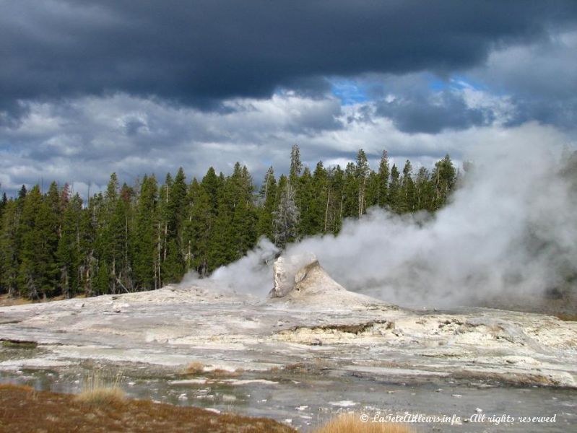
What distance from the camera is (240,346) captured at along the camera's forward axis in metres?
23.6

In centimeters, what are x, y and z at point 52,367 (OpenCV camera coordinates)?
(-880, 564, 2005)

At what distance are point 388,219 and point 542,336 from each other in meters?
28.2

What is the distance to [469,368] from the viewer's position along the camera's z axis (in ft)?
66.2

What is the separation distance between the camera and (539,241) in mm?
47938

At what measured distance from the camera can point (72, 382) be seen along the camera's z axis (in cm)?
1772

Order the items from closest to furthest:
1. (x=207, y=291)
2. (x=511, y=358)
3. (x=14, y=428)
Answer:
(x=14, y=428), (x=511, y=358), (x=207, y=291)

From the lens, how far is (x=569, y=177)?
49750 millimetres

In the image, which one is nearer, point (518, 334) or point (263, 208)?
point (518, 334)

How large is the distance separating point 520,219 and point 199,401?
1593 inches

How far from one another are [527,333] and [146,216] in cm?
5499

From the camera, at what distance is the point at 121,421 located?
11375mm

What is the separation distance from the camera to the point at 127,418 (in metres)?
11.6

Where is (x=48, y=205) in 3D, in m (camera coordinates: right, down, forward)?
(-32.80, -1.53, 73.56)

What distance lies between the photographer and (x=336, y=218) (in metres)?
70.7

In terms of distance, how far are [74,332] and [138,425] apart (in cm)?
1643

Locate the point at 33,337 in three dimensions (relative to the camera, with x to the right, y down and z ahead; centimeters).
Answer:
(-1171, 556, 2470)

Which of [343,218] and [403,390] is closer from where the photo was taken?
[403,390]

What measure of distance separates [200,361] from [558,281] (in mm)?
36455

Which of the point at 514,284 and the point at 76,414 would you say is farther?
the point at 514,284

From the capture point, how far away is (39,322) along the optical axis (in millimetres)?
27594

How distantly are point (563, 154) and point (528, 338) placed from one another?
114 feet

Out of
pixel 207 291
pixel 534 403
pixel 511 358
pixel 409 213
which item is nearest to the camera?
pixel 534 403
